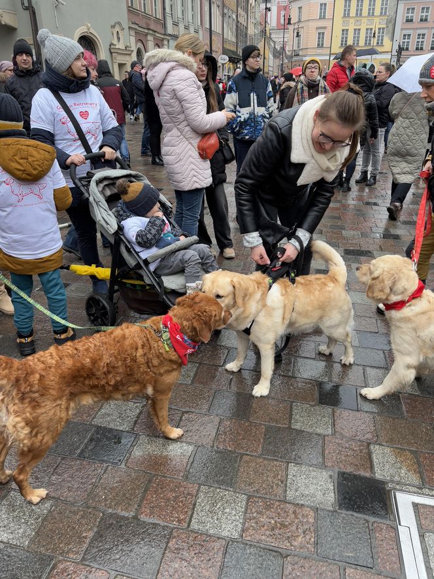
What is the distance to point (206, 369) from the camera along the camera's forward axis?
11.9 ft

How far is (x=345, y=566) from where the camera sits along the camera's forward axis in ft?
6.69

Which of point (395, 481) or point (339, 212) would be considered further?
point (339, 212)

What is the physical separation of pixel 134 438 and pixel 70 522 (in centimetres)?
69

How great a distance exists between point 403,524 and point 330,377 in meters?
1.39

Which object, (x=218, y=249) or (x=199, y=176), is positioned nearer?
(x=199, y=176)

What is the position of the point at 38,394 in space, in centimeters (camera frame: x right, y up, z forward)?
(-98, -57, 210)

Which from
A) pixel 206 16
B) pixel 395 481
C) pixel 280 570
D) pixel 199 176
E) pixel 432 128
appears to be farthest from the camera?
pixel 206 16

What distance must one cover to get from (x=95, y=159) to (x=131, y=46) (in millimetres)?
32746

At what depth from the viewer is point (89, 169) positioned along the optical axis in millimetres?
4328

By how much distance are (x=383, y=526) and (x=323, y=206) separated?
97.2 inches

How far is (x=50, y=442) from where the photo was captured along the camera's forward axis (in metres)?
2.24

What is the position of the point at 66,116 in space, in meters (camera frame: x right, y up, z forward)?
(-1.54, 1.77, 3.93)

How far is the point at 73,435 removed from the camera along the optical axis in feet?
9.35

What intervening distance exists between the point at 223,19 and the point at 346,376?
6806 cm

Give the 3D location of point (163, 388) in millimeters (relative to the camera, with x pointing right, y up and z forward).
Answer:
(-370, -681, 2641)

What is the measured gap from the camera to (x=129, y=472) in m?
2.58

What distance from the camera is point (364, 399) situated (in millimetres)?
3236

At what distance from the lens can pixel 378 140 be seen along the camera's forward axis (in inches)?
368

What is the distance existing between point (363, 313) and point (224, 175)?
2677 mm

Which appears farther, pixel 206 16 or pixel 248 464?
pixel 206 16

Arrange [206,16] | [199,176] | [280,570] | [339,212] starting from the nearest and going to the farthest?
[280,570]
[199,176]
[339,212]
[206,16]

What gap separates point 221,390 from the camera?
11.0 feet
